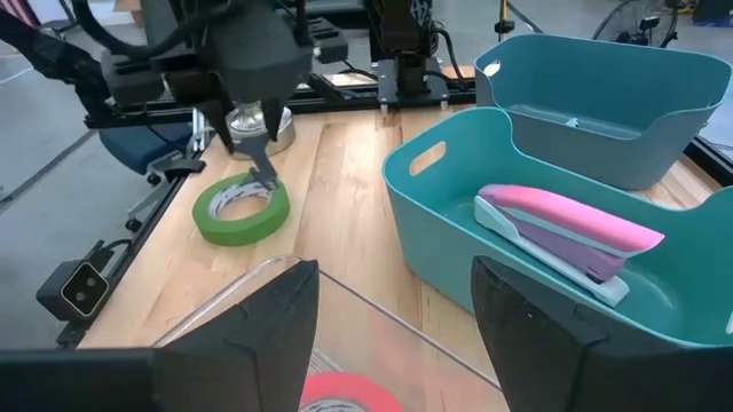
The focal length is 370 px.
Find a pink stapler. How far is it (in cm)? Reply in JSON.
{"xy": [581, 239], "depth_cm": 33.3}
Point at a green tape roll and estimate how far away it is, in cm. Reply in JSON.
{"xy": [241, 232], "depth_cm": 43.8}
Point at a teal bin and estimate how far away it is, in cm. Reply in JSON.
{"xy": [609, 103], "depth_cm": 55.2}
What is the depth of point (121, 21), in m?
4.669
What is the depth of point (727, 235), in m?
0.294
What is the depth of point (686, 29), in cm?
314.7
